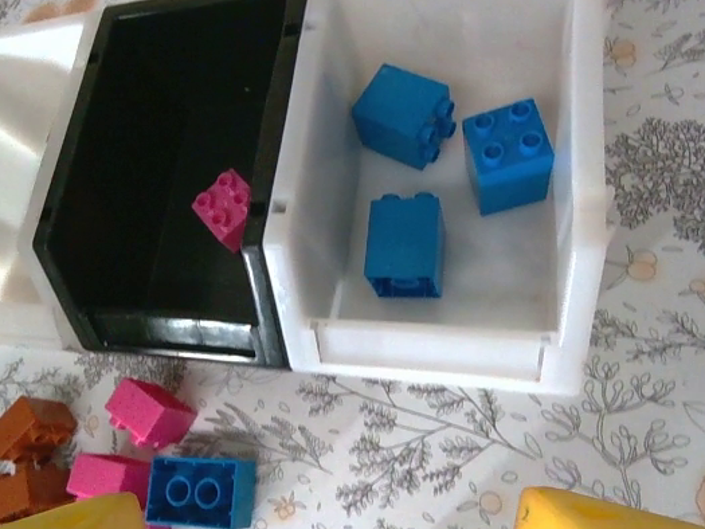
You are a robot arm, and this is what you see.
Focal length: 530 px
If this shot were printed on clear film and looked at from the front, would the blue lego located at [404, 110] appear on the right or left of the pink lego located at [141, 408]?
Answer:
right
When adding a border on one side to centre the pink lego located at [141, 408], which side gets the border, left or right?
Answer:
left
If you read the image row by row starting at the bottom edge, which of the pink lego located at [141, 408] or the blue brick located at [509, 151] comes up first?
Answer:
the pink lego
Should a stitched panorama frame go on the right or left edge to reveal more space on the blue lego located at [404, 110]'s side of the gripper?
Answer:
right
